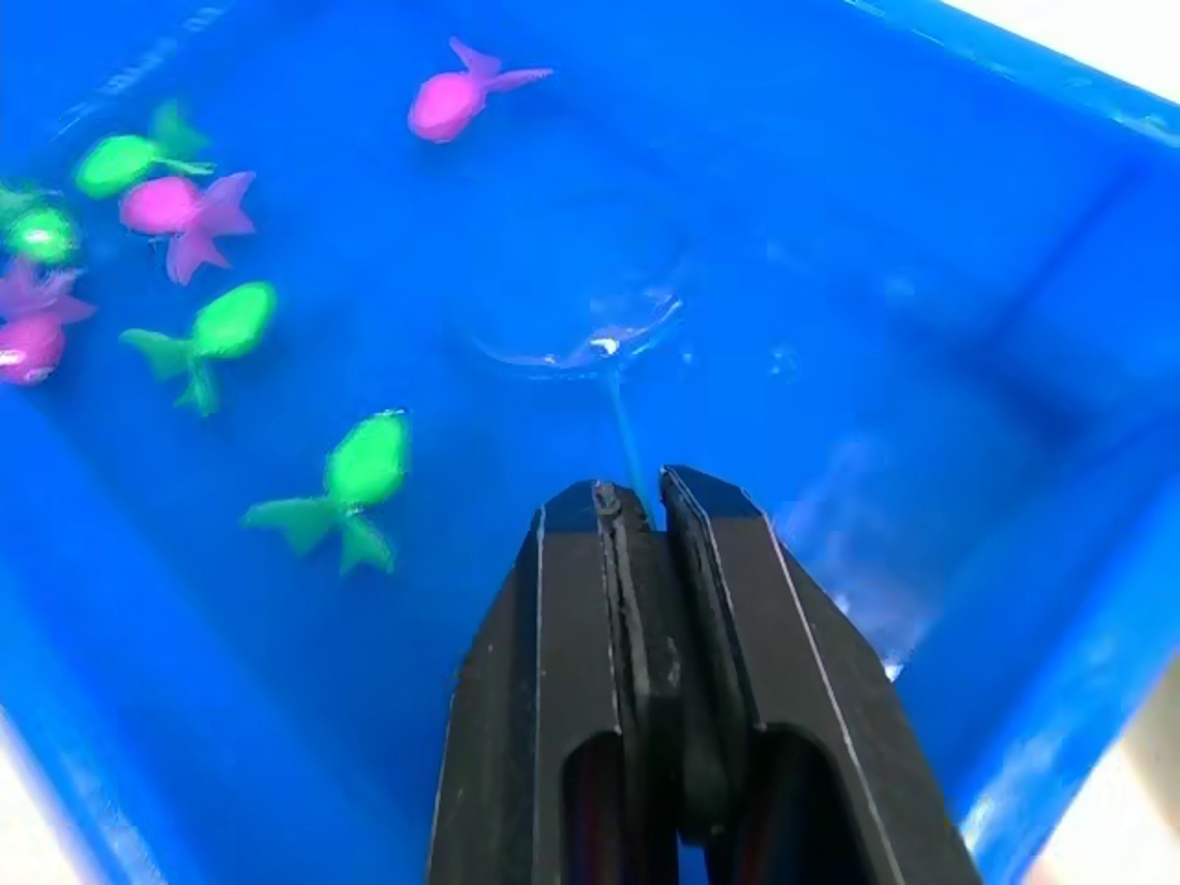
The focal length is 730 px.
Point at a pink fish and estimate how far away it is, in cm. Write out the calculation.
Location: (170, 203)
Edges: (143, 233), (254, 226)
Size in pixels = √((254 − 143)² + (233 − 226)²) = 111 px
True size ≈ 3.1 cm
Distance = focal length × true size ÷ size in pixels = 730 × 3.1 ÷ 111 = 20.4 cm
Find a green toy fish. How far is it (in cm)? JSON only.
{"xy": [120, 161], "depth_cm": 20.4}
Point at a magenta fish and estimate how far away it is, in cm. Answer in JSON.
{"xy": [34, 308], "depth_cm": 18.4}
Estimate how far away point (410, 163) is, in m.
0.205
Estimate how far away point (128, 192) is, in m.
0.204
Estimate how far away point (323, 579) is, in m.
0.153
